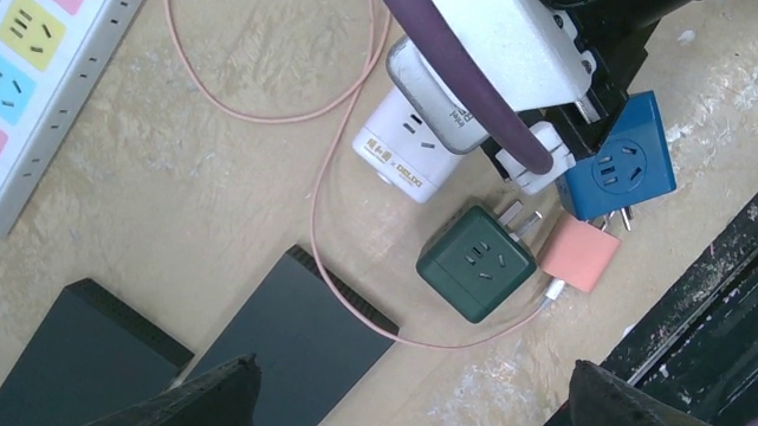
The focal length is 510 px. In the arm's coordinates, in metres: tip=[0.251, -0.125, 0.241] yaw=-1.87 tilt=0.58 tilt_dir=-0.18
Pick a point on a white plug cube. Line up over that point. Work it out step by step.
White plug cube: pixel (397, 144)
Going straight down, the gripper lands at: (448, 250)
Error right in the image ≈ -0.030 m
Error up in the image ≈ 0.062 m
Image right, in the arm's axes = (cos(yaw), sin(yaw)) = (cos(-1.87), sin(-1.87)) = (-0.295, -0.956)
Image up, in the arm's axes = (-sin(yaw), cos(yaw)) = (0.956, -0.295)
Move = error right * image right + error up * image up = -0.030 * (-0.295, -0.956) + 0.062 * (0.956, -0.295) = (0.068, 0.010) m
Target = tip + move = (0.251, -0.125) + (0.068, 0.010) = (0.319, -0.115) m
Distance to move = sqrt(0.068^2 + 0.010^2) = 0.069 m
Lined up before the move (within 0.02 m)? 0.069 >= 0.02, so no
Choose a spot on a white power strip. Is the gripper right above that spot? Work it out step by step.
White power strip: pixel (21, 46)
Going straight down, the gripper lands at: (448, 250)
Error right in the image ≈ -0.268 m
Error up in the image ≈ 0.120 m
Image right, in the arm's axes = (cos(yaw), sin(yaw)) = (cos(-1.87), sin(-1.87)) = (-0.295, -0.956)
Image up, in the arm's axes = (-sin(yaw), cos(yaw)) = (0.956, -0.295)
Move = error right * image right + error up * image up = -0.268 * (-0.295, -0.956) + 0.120 * (0.956, -0.295) = (0.194, 0.221) m
Target = tip + move = (0.251, -0.125) + (0.194, 0.221) = (0.445, 0.096) m
Distance to move = sqrt(0.194^2 + 0.221^2) = 0.294 m
Lined up (within 0.02 m)? 0.294 >= 0.02, so no
